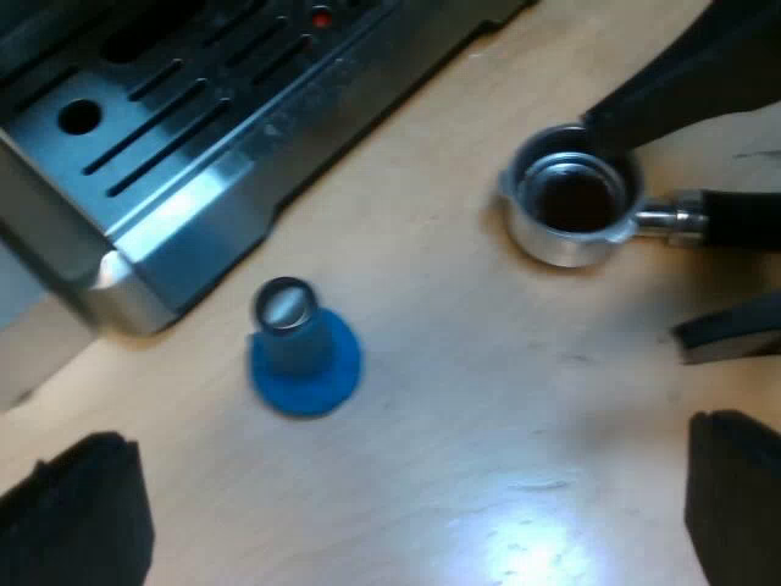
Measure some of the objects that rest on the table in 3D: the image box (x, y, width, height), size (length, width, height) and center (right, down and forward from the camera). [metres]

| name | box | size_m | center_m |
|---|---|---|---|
| blue coffee tamper | [249, 277, 112, 141] | [0.047, 0.039, 0.069] | [-0.035, 0.024, 0.301] |

